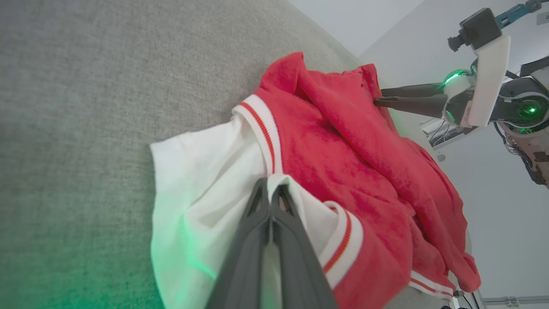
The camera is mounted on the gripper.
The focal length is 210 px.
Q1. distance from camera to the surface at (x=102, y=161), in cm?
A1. 8.4 centimetres

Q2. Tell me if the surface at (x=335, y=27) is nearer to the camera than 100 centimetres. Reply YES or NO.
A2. YES

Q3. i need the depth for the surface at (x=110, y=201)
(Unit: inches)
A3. 3.2 inches

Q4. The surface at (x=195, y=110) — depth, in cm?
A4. 11.9 centimetres

